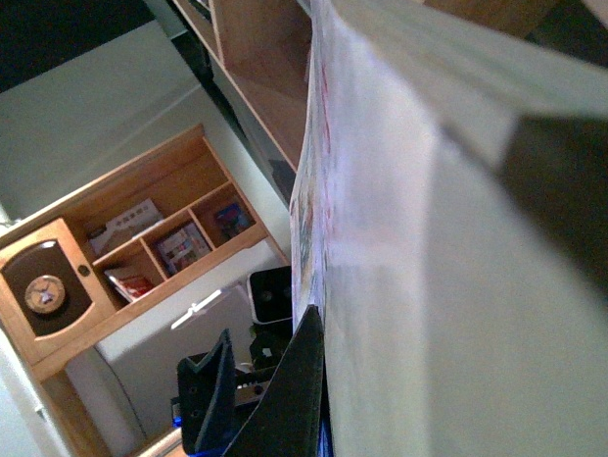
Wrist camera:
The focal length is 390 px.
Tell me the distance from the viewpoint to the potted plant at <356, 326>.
I don't see a potted plant.
